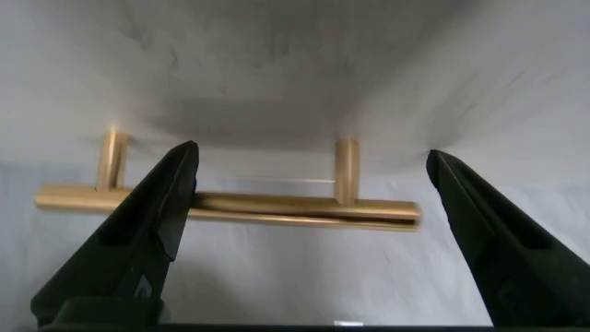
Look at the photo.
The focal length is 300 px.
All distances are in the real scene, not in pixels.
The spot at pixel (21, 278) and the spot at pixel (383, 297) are 65 cm apart.
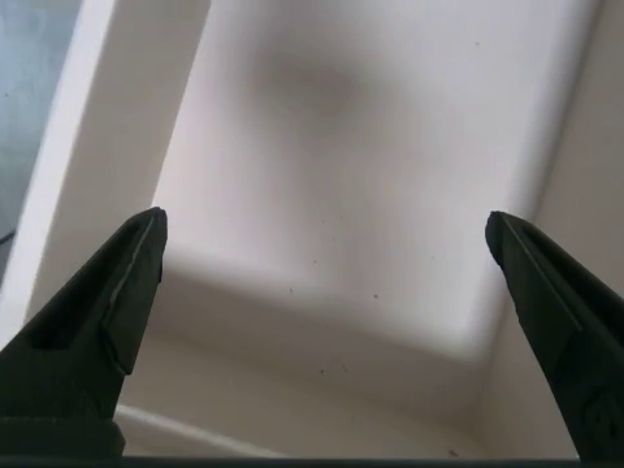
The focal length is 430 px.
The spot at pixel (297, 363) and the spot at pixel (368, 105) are 23 cm apart.
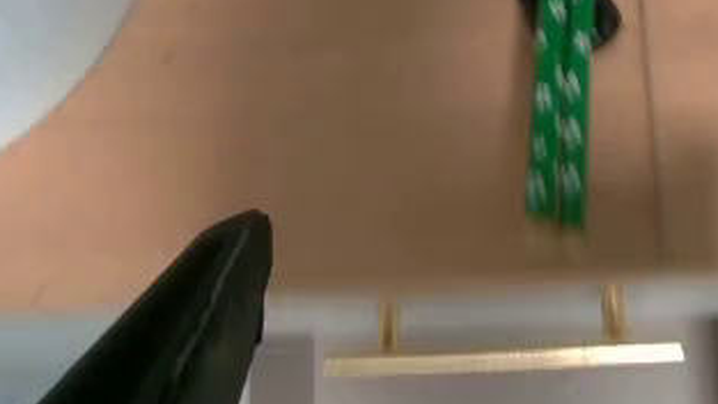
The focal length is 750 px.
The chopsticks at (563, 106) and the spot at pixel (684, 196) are 4 cm apart.
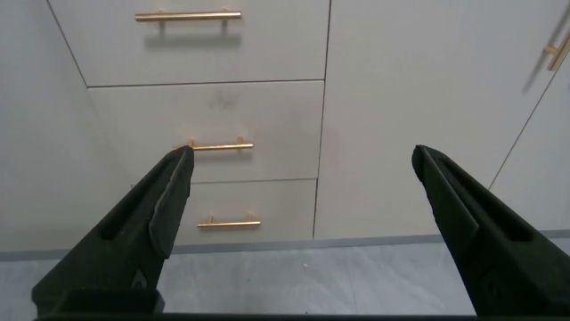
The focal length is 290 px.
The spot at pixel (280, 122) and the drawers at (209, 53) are 18 cm apart.
